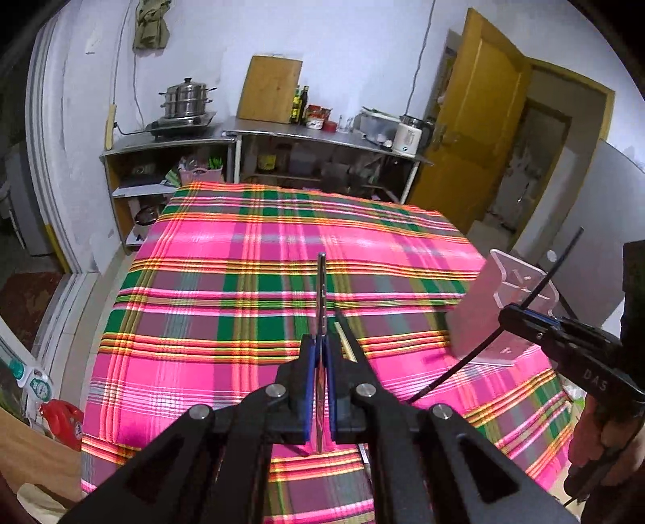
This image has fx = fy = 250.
1. What's the camera-distance offset of the point at <252, 96> beyond the point at <159, 443>?
1097 mm
2. How far is it from the point at <299, 482> over to the point at <322, 161>?
1601 mm
3. Which one is closer up, the point at <235, 374> or the point at <138, 124>?
the point at <235, 374>
4. the depth at the point at <322, 161>?
1472 mm
5. Report the depth value at the point at <299, 482>.
170 mm
6. I want to know how far the point at <514, 175> is from the camera.
2543 mm
7. How far off is the point at <514, 175> from the point at <159, 443>?
4113 mm
